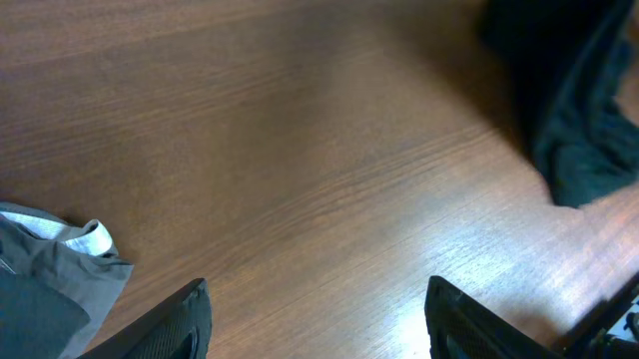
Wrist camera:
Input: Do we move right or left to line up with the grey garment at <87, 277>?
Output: Going by the photo, left.
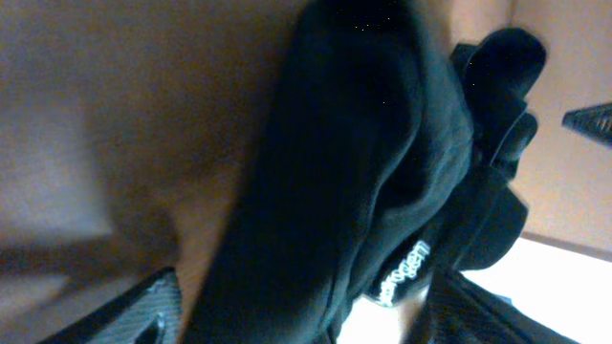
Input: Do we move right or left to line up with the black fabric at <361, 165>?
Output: Going by the photo, right.
